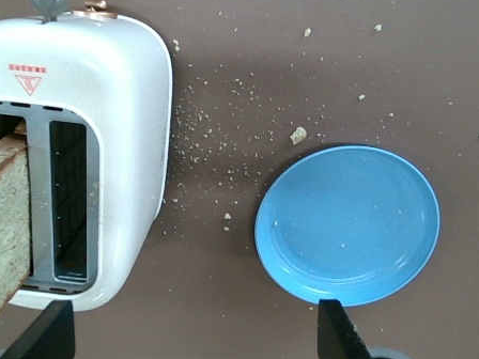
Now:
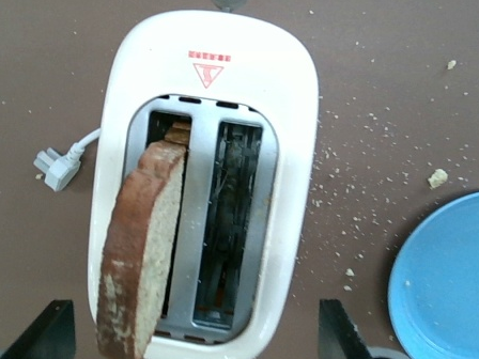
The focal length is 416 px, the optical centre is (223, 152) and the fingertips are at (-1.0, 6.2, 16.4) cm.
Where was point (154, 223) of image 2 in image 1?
out of view
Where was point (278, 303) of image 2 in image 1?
[122, 260]
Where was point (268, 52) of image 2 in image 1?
[79, 63]
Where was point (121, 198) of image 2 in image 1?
out of view
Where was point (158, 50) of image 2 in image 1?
out of view
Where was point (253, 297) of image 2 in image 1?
[97, 259]
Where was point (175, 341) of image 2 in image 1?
[42, 293]
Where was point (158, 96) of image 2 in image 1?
out of view
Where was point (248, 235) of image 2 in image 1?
[87, 211]
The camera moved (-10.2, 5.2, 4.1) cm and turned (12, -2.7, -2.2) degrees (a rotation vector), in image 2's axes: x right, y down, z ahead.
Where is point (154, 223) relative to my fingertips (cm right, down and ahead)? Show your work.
In image 1: out of view, so can't triangulate
Depth ≈ 19.4 cm
Right of the camera = (x − centre x) × depth ÷ focal length = (154 − 223) × 19.4 ÷ 416 = -3.2 cm
Down from the camera = (y − centre y) × depth ÷ focal length = (223 − 152) × 19.4 ÷ 416 = 3.3 cm
Offset = (right, down, depth) − fingertips = (-3.2, 3.3, 19.4) − (-1.0, 6.2, 16.4) = (-2.2, -2.9, 3.0) cm
Between the fingers? no
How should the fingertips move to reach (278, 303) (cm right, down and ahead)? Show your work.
In image 1: (122, 260)
Lens distortion: small
With the camera's turn undone = (122, 260) rotated by (-12, 2.7, 2.2) degrees = (129, 354)
Disparity in x = 129 − 278 = -149 px
Pixels from centre = 129 − 223 = -94 px
Depth = (focal length × move right − pixels from centre × move ahead) ÷ disparity = (416 × (-10.2) − (-94) × 4.1) ÷ (-149) = (-4243.2 − (-385.4)) ÷ (-149) = -3857.8 ÷ (-149) = 25.9 cm
Right of the camera = (x − centre x) × depth ÷ focal length = (278 − 223) × 25.9 ÷ 416 = 3.4 cm
Down from the camera = (y − centre y) × depth ÷ focal length = (303 − 152) × 25.9 ÷ 416 = 9.4 cm
Offset = (right, down, depth) − fingertips = (3.4, 9.4, 25.9) − (-1.0, 6.2, 16.4) = (4.4, 3.2, 9.5) cm
Between the fingers? no
